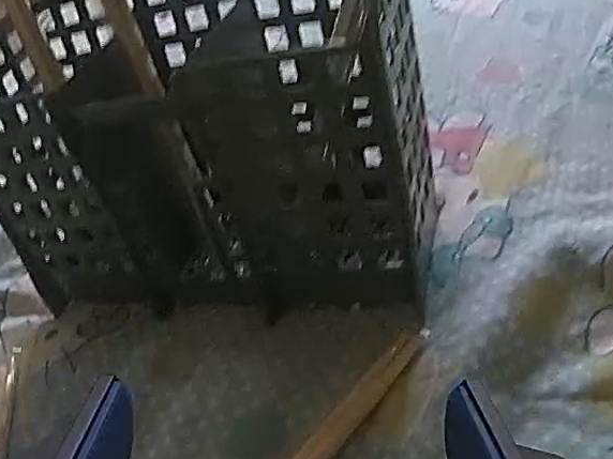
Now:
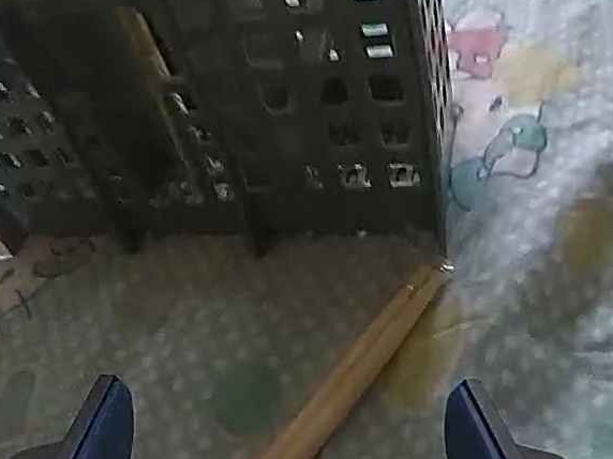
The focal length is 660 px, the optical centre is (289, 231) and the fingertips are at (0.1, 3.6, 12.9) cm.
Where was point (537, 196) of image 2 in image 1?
[499, 275]
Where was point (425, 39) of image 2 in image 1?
[407, 150]
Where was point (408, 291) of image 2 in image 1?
[391, 352]
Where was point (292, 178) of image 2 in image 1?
[298, 259]
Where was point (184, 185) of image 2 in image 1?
[208, 262]
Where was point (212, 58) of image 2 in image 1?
[236, 163]
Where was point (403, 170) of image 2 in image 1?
[391, 254]
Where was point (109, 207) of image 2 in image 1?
[144, 279]
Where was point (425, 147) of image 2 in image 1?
[406, 238]
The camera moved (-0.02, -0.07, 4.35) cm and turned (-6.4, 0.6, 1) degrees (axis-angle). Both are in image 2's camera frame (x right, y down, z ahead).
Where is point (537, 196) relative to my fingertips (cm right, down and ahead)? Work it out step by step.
Match in image 1: (499, 275)
Lens distortion: large, but it has little effect on this depth
Corrected for the turn = (499, 275) rotated by (6.4, -0.6, -1) degrees = (491, 198)
Parallax in x = 491 − 537 = -46 px
Pixels from centre = 491 − 289 = 202 px
Depth = (focal length × move right − pixels from centre × move ahead) ÷ parallax = (660 × (-0.02) − 202 × 4.35) ÷ (-46) = (-13.2 − 878.7) ÷ (-46) = -891.9 ÷ (-46) = 19.4 cm
Right of the camera ≈ 7.7 cm
Down from the camera ≈ -1.1 cm
Offset = (right, down, depth) − fingertips = (7.7, -1.1, 19.4) − (0.1, 3.6, 12.9) = (7.6, -4.7, 6.5) cm
Between the fingers? no
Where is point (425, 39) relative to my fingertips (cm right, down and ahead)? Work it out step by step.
Match in image 1: (407, 150)
Lens distortion: too large to triangulate
Depth ≈ 15.8 cm
Right of the camera ≈ 3.4 cm
Down from the camera ≈ -4.8 cm
Offset = (right, down, depth) − fingertips = (3.4, -4.8, 15.8) − (0.1, 3.6, 12.9) = (3.3, -8.4, 2.9) cm
Between the fingers? no
